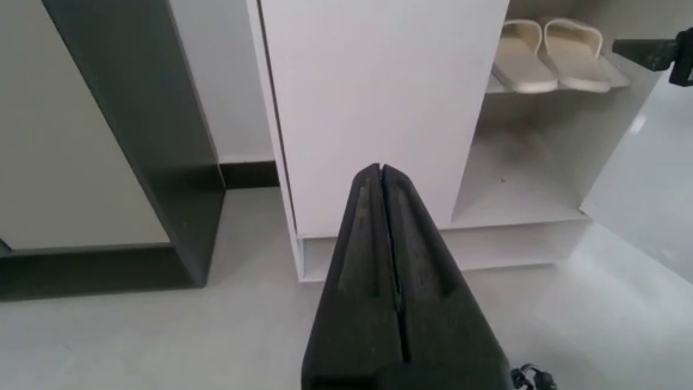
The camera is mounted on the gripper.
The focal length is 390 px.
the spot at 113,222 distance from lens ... 33.6 cm
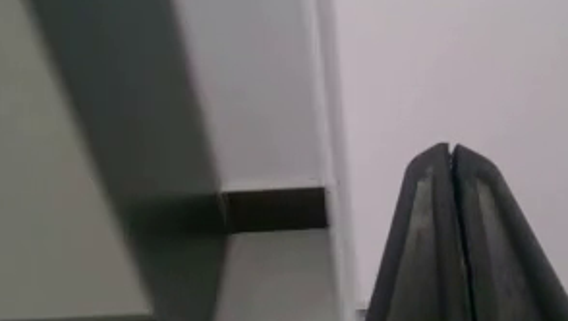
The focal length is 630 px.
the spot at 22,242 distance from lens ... 35.0 cm
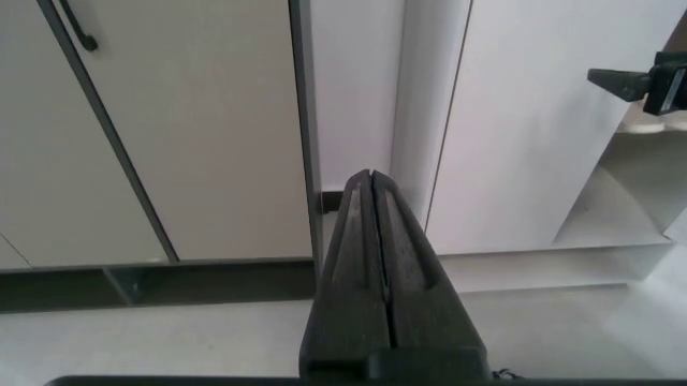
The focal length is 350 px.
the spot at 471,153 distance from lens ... 29.8 cm
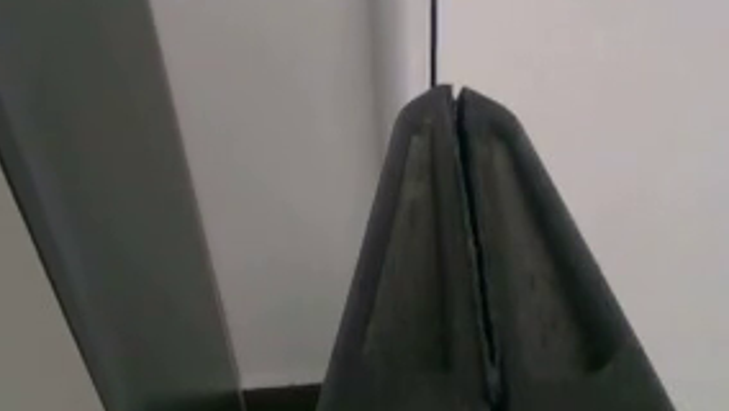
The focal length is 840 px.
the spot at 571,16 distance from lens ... 19.3 cm
